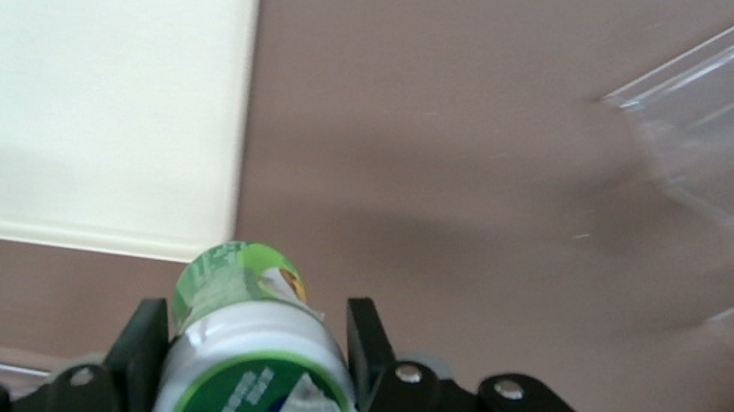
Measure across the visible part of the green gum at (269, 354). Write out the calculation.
True span ≈ 4.3 cm
Edge pixels: (168, 354), (342, 354)
Apparent span = 342 − 168 = 174 px
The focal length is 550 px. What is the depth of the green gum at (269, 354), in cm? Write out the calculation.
Depth = focal length × true span ÷ apparent span = 550 × 4.3 ÷ 174 = 13.6 cm
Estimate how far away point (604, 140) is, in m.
0.451
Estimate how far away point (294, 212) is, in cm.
46.7
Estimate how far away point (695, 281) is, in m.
0.481
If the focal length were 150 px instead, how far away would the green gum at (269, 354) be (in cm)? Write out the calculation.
Depth = focal length × true span ÷ apparent span = 150 × 4.3 ÷ 174 = 3.7 cm
